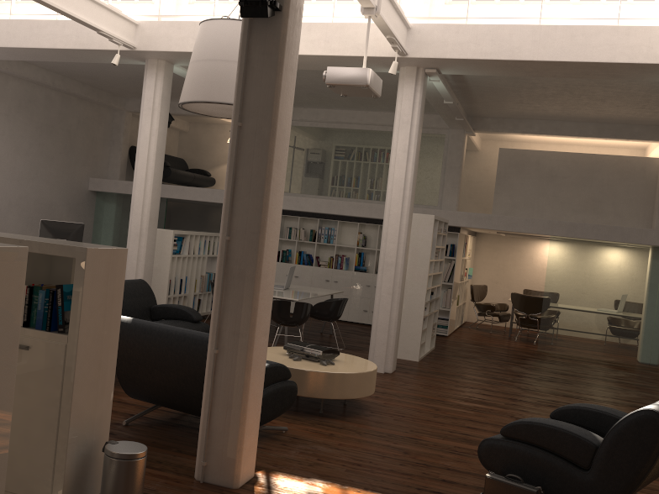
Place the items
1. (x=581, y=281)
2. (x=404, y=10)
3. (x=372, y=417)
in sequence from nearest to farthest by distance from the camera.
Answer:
1. (x=372, y=417)
2. (x=404, y=10)
3. (x=581, y=281)

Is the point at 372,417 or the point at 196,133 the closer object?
the point at 372,417

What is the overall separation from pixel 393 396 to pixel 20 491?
6059 millimetres

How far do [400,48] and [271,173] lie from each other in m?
5.63

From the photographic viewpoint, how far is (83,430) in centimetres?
539

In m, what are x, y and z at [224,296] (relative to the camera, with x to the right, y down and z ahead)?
(-0.87, 0.42, 6.18)

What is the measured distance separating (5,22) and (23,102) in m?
4.00

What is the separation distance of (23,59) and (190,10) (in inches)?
147

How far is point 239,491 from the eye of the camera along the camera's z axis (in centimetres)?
612

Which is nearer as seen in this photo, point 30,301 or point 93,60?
point 30,301

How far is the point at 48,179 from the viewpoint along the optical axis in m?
18.5

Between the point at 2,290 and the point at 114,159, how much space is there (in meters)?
17.3

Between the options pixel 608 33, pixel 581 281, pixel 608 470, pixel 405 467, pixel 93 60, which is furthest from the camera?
pixel 581 281

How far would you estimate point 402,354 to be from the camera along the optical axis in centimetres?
1387

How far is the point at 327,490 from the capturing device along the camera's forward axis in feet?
21.0

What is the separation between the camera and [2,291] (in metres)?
4.39

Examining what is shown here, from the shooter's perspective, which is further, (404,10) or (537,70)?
(404,10)

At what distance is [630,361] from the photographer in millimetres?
16734

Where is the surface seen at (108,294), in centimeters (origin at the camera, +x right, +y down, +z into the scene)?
(-166, 36, 551)

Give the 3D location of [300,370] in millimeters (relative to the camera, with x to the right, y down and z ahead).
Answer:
(-342, 1451, 8726)

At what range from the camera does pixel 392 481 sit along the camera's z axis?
683cm

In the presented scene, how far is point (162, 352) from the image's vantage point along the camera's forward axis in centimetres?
708

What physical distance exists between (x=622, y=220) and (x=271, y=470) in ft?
44.4
